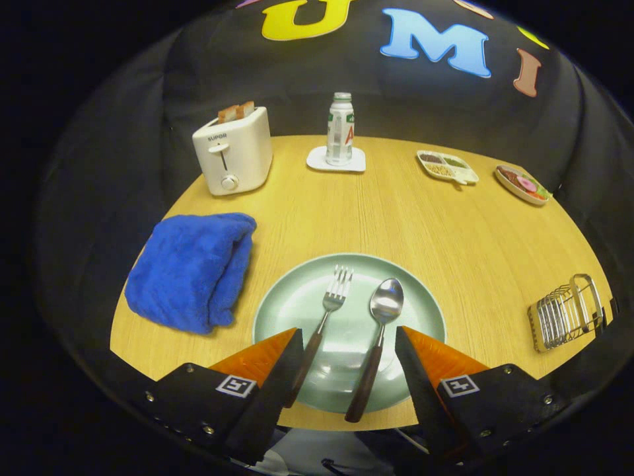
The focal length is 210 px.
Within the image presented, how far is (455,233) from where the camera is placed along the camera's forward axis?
0.291 m

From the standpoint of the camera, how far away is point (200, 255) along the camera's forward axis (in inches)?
7.67

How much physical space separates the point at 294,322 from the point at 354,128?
2.060 feet

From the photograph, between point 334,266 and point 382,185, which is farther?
point 382,185

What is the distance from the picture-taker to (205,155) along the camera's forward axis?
0.297m

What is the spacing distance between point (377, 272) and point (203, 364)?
253mm

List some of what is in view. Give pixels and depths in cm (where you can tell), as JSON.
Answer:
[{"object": "fork", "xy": [329, 305], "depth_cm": 22.0}, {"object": "wire cutlery holder", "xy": [565, 315]}]

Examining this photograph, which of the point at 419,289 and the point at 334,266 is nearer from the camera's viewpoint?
the point at 419,289

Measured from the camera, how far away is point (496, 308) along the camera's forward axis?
0.625ft

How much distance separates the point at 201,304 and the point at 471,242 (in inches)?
14.79

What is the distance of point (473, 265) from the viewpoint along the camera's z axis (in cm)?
24.4

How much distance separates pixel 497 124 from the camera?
416 mm

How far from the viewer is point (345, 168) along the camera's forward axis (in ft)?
1.390

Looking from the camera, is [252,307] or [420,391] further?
[252,307]

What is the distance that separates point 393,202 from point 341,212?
0.098 meters

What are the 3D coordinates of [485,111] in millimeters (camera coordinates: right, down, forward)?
(516, -491, 395)

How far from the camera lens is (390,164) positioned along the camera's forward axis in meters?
0.456

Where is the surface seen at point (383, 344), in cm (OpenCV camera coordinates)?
(6.4, 12.8, 18.7)
